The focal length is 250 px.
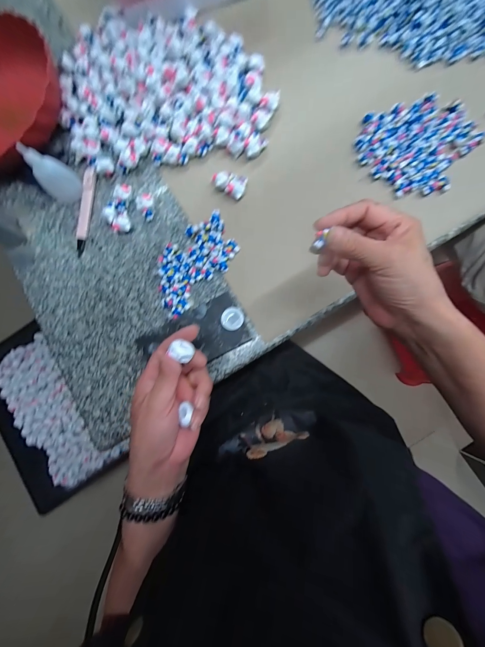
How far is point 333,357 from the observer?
3.458 ft

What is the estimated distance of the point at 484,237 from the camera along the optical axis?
0.47 metres

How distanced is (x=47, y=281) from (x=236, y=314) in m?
0.31

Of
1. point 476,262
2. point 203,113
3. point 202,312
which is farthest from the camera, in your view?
point 476,262

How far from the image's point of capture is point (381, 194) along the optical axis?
36.2 centimetres

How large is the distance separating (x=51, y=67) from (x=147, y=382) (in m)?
0.48

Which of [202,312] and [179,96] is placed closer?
[202,312]

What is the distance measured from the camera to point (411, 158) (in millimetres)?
355

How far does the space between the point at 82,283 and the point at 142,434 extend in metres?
0.27

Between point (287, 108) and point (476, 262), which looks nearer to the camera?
point (287, 108)

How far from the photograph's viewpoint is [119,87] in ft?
1.28

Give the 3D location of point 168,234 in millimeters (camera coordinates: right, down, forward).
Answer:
(-115, -138, 386)

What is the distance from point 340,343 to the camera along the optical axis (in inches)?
40.88

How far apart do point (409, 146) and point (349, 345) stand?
2.525ft

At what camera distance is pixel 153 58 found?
15.66 inches

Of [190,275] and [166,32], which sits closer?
[190,275]

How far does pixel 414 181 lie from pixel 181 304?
37.4 cm

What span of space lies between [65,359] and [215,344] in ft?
0.76

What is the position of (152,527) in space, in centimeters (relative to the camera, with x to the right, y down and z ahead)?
(-9.7, 22.1, 27.0)

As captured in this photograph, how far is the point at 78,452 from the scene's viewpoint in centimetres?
68.0

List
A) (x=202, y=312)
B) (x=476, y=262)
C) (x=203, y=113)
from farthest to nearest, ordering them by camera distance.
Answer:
(x=476, y=262)
(x=203, y=113)
(x=202, y=312)

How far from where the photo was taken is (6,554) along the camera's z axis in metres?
1.03

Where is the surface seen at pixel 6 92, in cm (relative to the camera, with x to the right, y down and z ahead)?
(-43.2, -42.2, 45.5)
